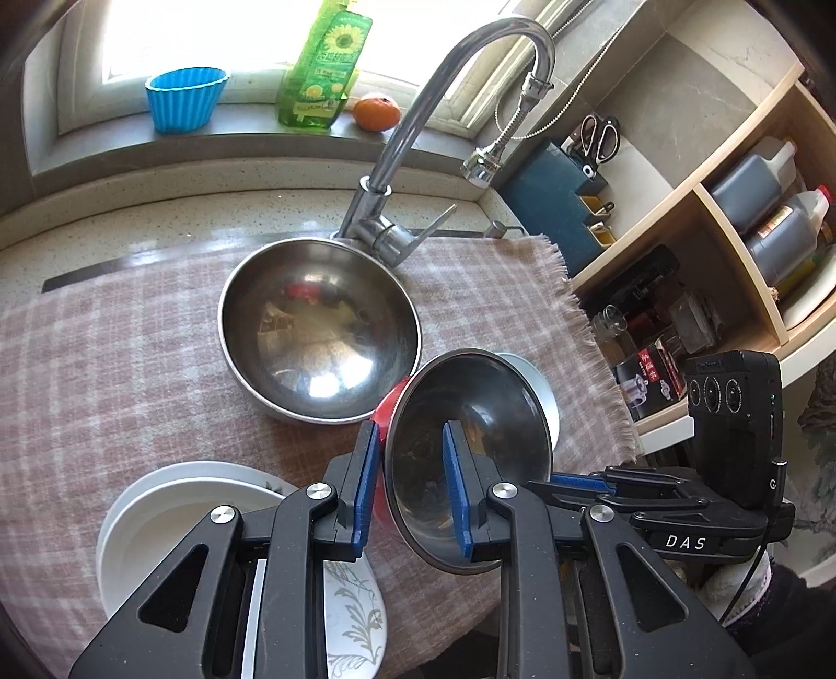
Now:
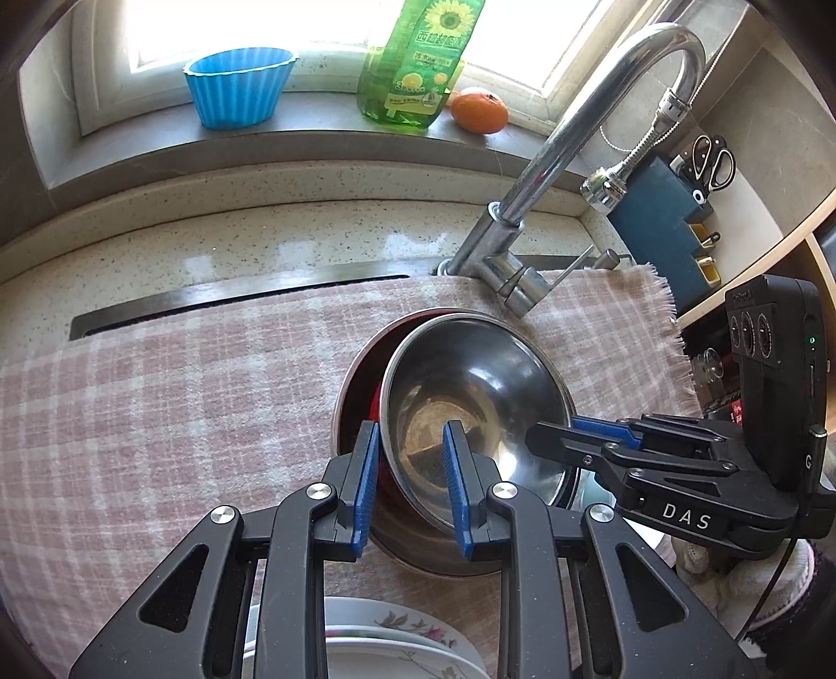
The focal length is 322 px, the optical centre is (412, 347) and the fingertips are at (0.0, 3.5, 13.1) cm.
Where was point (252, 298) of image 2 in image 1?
[184, 257]
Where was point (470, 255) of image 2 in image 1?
[351, 221]
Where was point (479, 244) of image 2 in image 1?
[356, 211]
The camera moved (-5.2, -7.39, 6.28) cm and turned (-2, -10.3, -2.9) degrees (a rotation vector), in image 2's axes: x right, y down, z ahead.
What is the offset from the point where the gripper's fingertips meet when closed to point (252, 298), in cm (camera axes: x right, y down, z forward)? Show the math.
In image 1: (184, 257)
Lens distortion: too large to triangulate
Depth by eye ≈ 24.6 cm
Right of the camera ≈ -13.5 cm
Down from the camera ≈ -4.1 cm
From the fingertips = (right, down, depth) - fingertips = (-13.5, -4.1, 24.6) - (0.0, 3.5, 13.1) = (-13.5, -7.6, 11.5) cm
Between the fingers? no
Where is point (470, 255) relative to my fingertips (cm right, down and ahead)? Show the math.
In image 1: (351, 221)
Lens distortion: too large to triangulate
Depth by eye ≈ 27.5 cm
Right of the camera ≈ 5.2 cm
Down from the camera ≈ -8.1 cm
From the fingertips = (right, down, depth) - fingertips = (5.2, -8.1, 27.5) - (0.0, 3.5, 13.1) = (5.2, -11.6, 14.4) cm
Between the fingers? no
